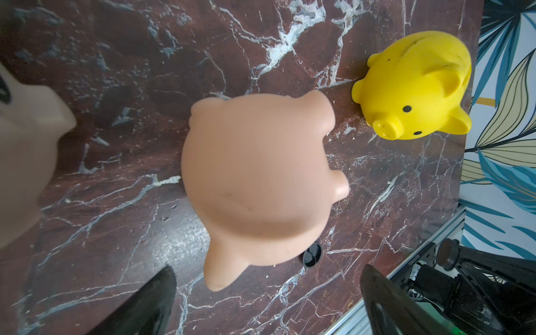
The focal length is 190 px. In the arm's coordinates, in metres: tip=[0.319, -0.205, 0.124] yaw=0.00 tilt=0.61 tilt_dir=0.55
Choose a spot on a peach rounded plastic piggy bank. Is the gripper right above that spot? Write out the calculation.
Peach rounded plastic piggy bank: at (49, 120)
Going straight down, the gripper lands at: (254, 257)
Gap right in the picture: about -0.092 m
Gap up in the picture: about 0.072 m
Picture right, in the arm's axes = (cos(yaw), sin(yaw)) = (cos(0.00), sin(0.00)) = (1.000, 0.000)
Picture up, in the arm's axes = (-sin(yaw), cos(yaw)) = (0.000, 1.000)
Move = gap right * picture right + gap up * picture up = -0.092 * (1.000, 0.000) + 0.072 * (0.000, 1.000) = (-0.092, 0.072) m
Target = tip + move = (0.319, -0.205) + (-0.092, 0.072) = (0.227, -0.133) m
Distance to move = sqrt((-0.092)^2 + 0.072^2) = 0.117 m
Lined up (within 0.02 m)? 0.117 >= 0.02, so no
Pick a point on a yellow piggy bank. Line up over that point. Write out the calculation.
Yellow piggy bank: at (410, 91)
Going straight down, the gripper lands at: (254, 257)
Gap right in the picture: about 0.185 m
Gap up in the picture: about 0.105 m
Picture right, in the arm's axes = (cos(yaw), sin(yaw)) = (cos(0.00), sin(0.00)) = (1.000, 0.000)
Picture up, in the arm's axes = (-sin(yaw), cos(yaw)) = (0.000, 1.000)
Move = gap right * picture right + gap up * picture up = 0.185 * (1.000, 0.000) + 0.105 * (0.000, 1.000) = (0.185, 0.105) m
Target = tip + move = (0.319, -0.205) + (0.185, 0.105) = (0.504, -0.100) m
Distance to move = sqrt(0.185^2 + 0.105^2) = 0.213 m
Lined up already (within 0.02 m)? 0.213 >= 0.02, so no
